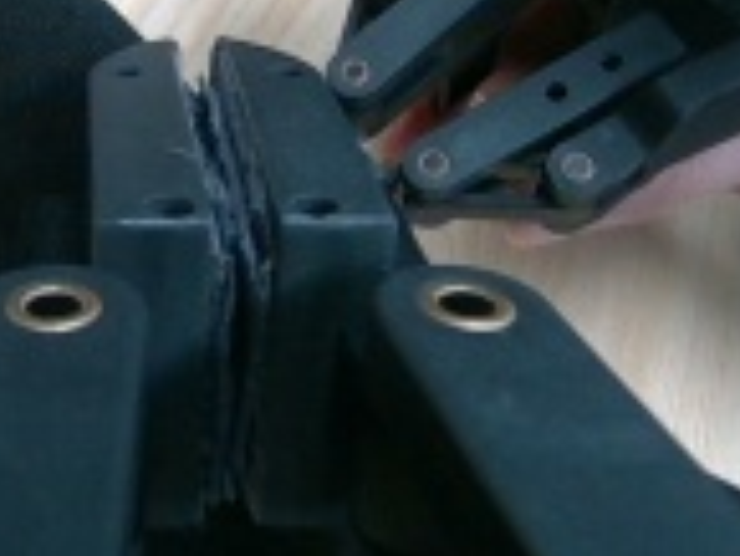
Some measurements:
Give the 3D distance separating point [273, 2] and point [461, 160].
About 10.3 centimetres, straight-line.

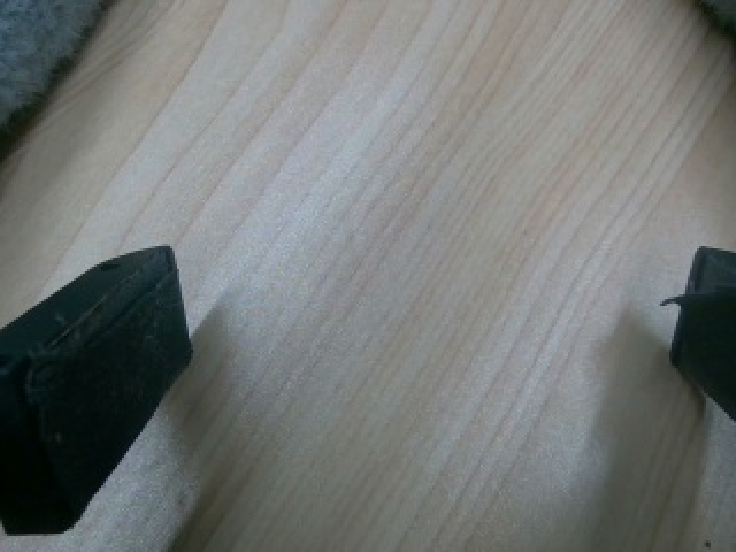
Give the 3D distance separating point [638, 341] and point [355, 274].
About 5.8 centimetres, straight-line.

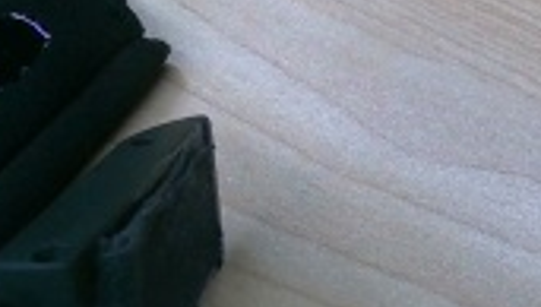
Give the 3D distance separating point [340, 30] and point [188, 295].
About 5.9 centimetres, straight-line.

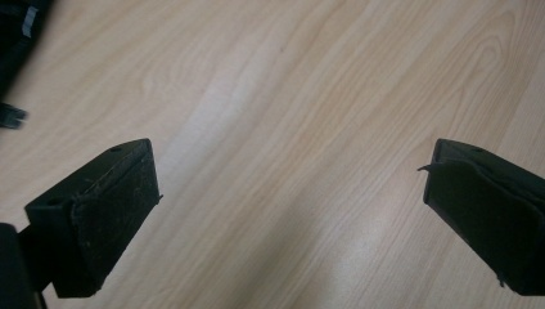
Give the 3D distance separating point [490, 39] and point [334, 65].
About 13.7 centimetres, straight-line.

